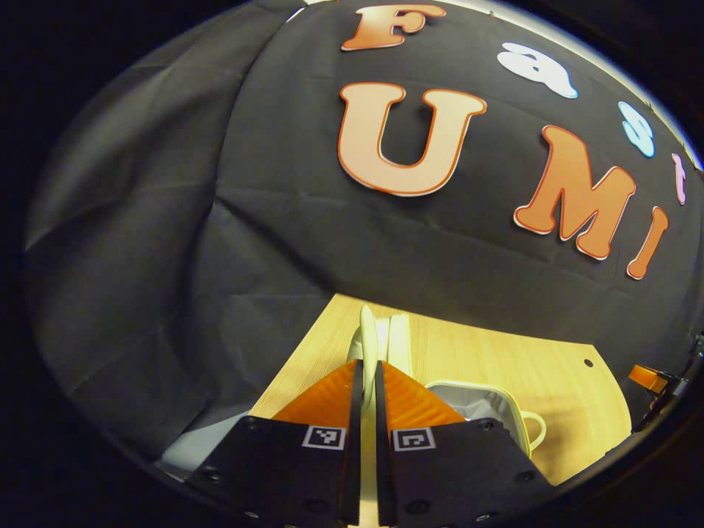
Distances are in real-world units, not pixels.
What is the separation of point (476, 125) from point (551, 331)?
84.7 centimetres

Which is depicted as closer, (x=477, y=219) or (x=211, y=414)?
(x=477, y=219)

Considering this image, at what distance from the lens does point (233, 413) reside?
32.61 inches

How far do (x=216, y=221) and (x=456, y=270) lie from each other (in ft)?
2.40

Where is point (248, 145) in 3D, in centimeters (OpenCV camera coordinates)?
(-28.7, -36.1, 51.5)

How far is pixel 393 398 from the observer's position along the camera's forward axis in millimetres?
97

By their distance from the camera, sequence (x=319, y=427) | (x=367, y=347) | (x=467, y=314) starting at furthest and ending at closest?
(x=467, y=314)
(x=367, y=347)
(x=319, y=427)

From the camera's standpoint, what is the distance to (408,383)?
112 millimetres

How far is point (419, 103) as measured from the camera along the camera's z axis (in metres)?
0.38

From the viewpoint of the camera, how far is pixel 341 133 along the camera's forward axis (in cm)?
46.1

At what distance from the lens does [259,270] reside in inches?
29.02

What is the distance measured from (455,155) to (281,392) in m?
0.68

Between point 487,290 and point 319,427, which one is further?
point 487,290

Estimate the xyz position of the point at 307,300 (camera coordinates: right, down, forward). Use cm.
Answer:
(-15.8, 14.5, 80.9)

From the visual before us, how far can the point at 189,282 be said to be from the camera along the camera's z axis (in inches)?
24.09

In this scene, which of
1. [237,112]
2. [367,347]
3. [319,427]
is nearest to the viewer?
[319,427]

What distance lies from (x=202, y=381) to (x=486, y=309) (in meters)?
1.09

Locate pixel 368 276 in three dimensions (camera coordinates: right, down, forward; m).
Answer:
(0.047, 0.039, 0.663)

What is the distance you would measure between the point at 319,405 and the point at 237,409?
1.21 metres

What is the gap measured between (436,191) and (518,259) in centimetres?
31.8

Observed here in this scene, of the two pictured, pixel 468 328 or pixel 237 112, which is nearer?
pixel 237 112

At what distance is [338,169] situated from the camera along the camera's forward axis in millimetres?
516

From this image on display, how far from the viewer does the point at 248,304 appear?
77.2 cm
